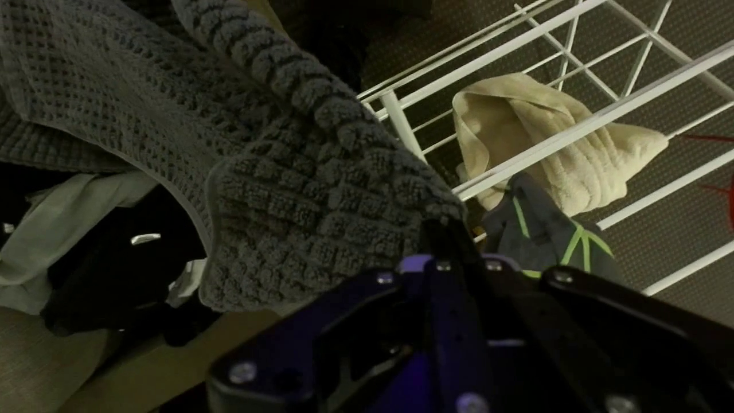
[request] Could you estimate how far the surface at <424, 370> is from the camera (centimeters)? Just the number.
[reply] 8.8
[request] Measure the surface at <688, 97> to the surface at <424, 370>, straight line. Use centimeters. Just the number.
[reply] 175.5
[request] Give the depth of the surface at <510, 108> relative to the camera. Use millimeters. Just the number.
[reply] 897
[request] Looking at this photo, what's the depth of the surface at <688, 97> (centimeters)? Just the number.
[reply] 142.3
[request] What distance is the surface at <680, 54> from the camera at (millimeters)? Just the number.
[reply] 912
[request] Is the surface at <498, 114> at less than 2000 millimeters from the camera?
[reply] Yes.
